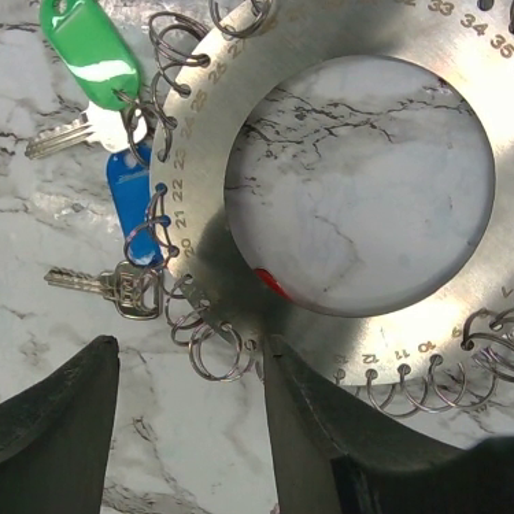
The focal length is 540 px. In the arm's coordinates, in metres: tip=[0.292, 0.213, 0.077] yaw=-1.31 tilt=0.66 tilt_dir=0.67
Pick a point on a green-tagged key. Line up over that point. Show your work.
Green-tagged key: pixel (84, 34)
Going straight down, the gripper lands at: (237, 292)
Offset right in the image ≈ -0.056 m
Offset up in the image ≈ 0.092 m
Image right, in the arm's axes = (cos(yaw), sin(yaw)) = (cos(-1.31), sin(-1.31)) = (0.258, -0.966)
Image up, in the arm's axes = (-sin(yaw), cos(yaw)) = (0.966, 0.258)
Move = offset right × image right + offset up × image up = -0.056 × (0.258, -0.966) + 0.092 × (0.966, 0.258) = (0.074, 0.078) m
New position = tip + move = (0.292, 0.213) + (0.074, 0.078) = (0.366, 0.291) m
Length of the move = √(0.074² + 0.078²) = 0.108 m
Lined up before the move (within 0.02 m)? 0.108 ≥ 0.02, so no
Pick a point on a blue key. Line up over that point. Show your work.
Blue key: pixel (126, 174)
Going straight down, the gripper lands at: (237, 292)
Offset right in the image ≈ -0.045 m
Offset up in the image ≈ 0.042 m
Image right, in the arm's axes = (cos(yaw), sin(yaw)) = (cos(-1.31), sin(-1.31)) = (0.258, -0.966)
Image up, in the arm's axes = (-sin(yaw), cos(yaw)) = (0.966, 0.258)
Move = offset right × image right + offset up × image up = -0.045 × (0.258, -0.966) + 0.042 × (0.966, 0.258) = (0.029, 0.054) m
New position = tip + move = (0.292, 0.213) + (0.029, 0.054) = (0.321, 0.267) m
Length of the move = √(0.029² + 0.054²) = 0.061 m
Lined up before the move (within 0.02 m)? 0.061 ≥ 0.02, so no
